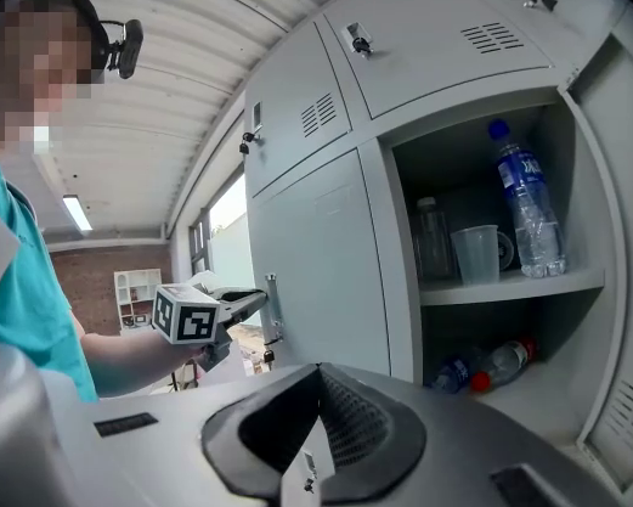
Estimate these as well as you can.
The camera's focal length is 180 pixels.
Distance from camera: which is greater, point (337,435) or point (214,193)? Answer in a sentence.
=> My answer is point (214,193).
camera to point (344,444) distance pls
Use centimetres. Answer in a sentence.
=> Point (344,444) sits about 6.3 cm away.
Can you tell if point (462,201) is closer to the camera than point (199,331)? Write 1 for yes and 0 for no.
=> 0
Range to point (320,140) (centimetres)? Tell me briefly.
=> Roughly 27.5 cm from the viewpoint.
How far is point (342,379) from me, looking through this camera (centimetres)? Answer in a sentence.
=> The depth is 7.8 cm.
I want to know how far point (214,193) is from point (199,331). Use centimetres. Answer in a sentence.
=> The distance is about 278.9 cm.
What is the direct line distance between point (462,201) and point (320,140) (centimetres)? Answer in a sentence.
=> It's about 33.8 cm.
